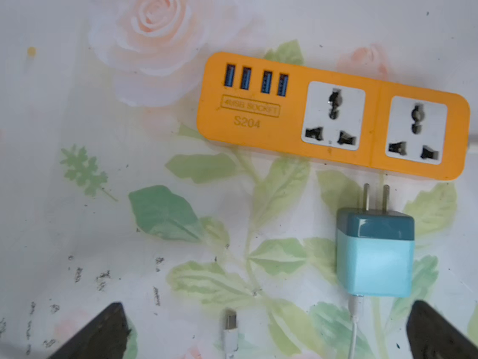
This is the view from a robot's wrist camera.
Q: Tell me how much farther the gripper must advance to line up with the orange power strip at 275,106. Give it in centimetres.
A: about 10.0 centimetres
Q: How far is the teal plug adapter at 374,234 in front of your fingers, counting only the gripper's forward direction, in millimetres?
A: about 69 millimetres
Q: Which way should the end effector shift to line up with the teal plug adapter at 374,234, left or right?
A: right
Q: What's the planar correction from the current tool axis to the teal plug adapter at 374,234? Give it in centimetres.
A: 6.1 centimetres to the right and 2.6 centimetres down
